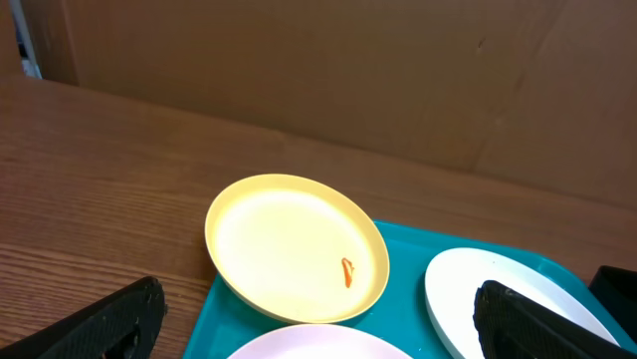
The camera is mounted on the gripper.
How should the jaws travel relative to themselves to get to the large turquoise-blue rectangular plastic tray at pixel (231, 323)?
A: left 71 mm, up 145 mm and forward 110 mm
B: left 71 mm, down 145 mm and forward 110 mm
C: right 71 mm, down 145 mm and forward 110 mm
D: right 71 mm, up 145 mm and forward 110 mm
B
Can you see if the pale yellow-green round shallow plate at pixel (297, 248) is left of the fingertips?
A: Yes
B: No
A
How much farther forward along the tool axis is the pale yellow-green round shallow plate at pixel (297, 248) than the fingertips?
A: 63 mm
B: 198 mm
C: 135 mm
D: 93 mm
B
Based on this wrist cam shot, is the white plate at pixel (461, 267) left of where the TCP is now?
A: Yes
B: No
B
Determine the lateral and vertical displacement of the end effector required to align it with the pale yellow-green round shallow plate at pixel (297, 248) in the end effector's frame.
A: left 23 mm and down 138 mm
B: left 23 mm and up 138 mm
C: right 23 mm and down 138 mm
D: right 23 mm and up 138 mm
A
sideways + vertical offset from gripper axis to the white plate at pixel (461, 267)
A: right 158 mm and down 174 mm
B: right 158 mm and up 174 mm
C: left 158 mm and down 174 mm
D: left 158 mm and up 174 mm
A
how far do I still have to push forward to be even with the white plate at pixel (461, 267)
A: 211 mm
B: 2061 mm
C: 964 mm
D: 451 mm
A
